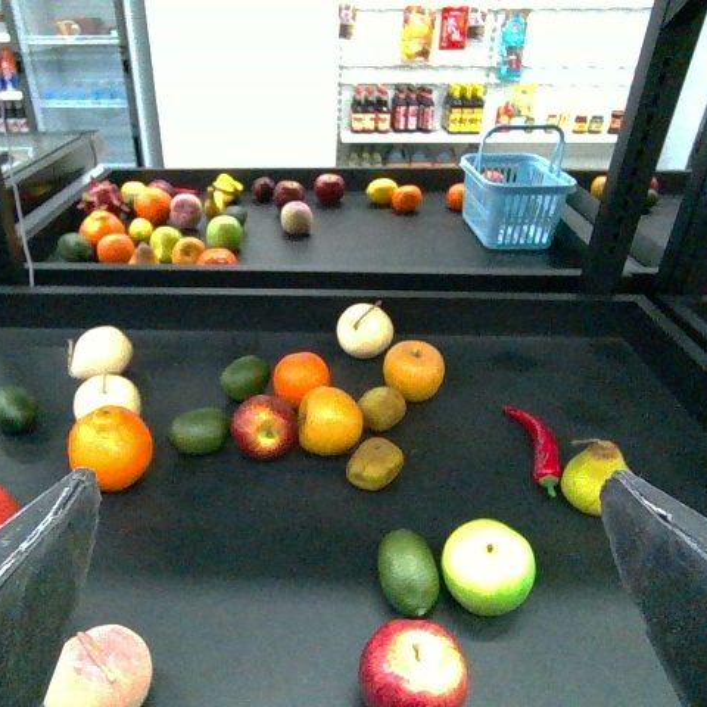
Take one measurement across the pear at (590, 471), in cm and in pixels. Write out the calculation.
Physical span ≈ 8.3 cm
Edges: (570, 502), (610, 442)
Span in pixels = √((610 - 570)² + (502 - 442)²) = 72 px
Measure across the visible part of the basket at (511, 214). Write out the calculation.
Physical span ≈ 27.6 cm
Edges: (466, 187), (575, 187)
Span in pixels = 575 - 466 = 109 px
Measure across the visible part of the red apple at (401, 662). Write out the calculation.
Physical span ≈ 8.6 cm
Edges: (360, 662), (466, 662)
Span in pixels = 466 - 360 = 106 px
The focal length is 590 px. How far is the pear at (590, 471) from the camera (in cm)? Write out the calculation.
Depth = focal length · physical span / span in pixels = 590 · 8.3 / 72 = 68.0 cm
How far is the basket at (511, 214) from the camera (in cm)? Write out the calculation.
Depth = focal length · physical span / span in pixels = 590 · 27.6 / 109 = 149.4 cm
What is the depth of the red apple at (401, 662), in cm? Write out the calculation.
Depth = focal length · physical span / span in pixels = 590 · 8.6 / 106 = 47.9 cm
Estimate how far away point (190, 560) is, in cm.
62.0
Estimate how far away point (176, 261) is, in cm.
133.6
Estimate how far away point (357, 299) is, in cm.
103.5
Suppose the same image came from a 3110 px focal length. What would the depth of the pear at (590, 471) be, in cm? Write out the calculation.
Depth = focal length · physical span / span in pixels = 3110 · 8.3 / 72 = 358.5 cm
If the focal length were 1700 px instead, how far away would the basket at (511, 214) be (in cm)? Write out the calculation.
Depth = focal length · physical span / span in pixels = 1700 · 27.6 / 109 = 430.5 cm
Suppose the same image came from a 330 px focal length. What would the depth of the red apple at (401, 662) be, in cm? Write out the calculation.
Depth = focal length · physical span / span in pixels = 330 · 8.6 / 106 = 26.8 cm
